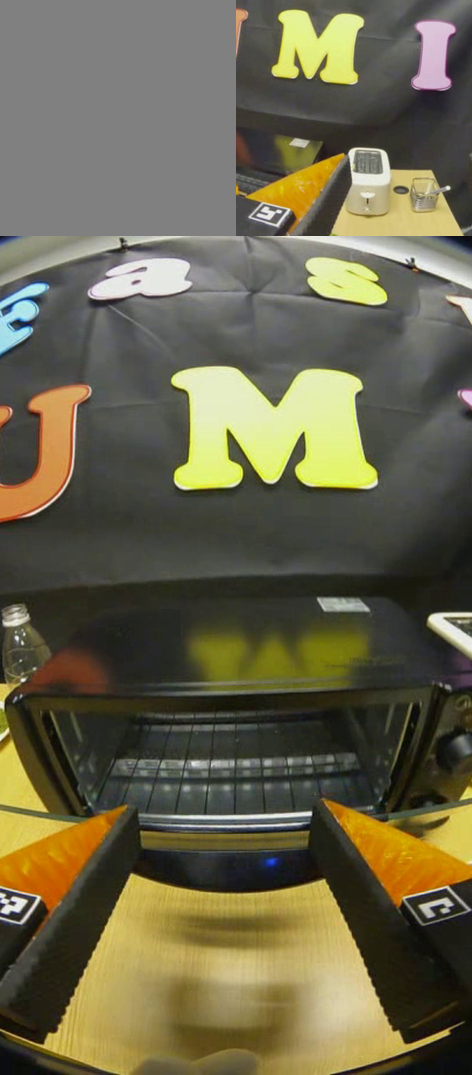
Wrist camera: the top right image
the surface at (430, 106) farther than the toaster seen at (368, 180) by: 0.292 meters.
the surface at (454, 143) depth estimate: 0.908 meters.
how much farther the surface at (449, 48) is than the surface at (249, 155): 0.171 meters.
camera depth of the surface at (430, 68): 0.812 meters.
